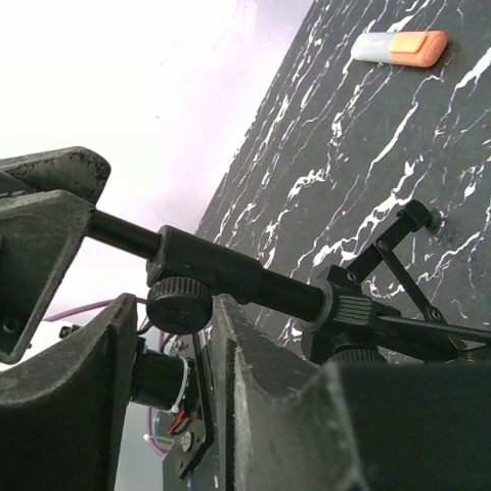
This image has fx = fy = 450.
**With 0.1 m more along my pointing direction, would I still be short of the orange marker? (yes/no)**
Yes.

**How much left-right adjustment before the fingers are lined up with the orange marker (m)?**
0.161 m right.

